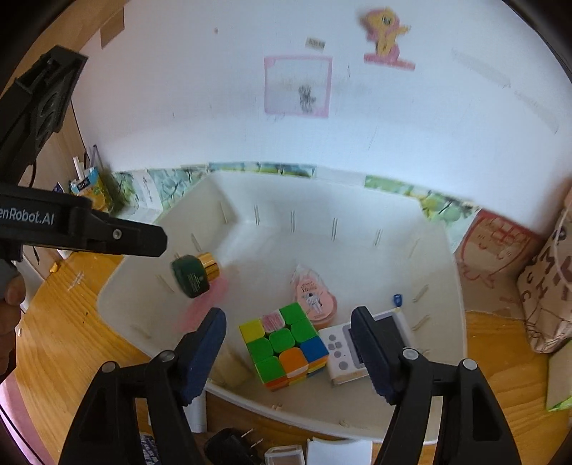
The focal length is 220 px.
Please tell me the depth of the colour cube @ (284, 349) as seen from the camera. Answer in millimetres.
156mm
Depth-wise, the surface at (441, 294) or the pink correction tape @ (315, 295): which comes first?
The surface at (441, 294)
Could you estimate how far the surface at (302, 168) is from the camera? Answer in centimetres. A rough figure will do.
26cm
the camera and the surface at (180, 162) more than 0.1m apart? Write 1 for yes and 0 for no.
1
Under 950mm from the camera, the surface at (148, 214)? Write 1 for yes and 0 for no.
1
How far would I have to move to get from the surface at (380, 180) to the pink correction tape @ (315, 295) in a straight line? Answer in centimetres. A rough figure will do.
15cm
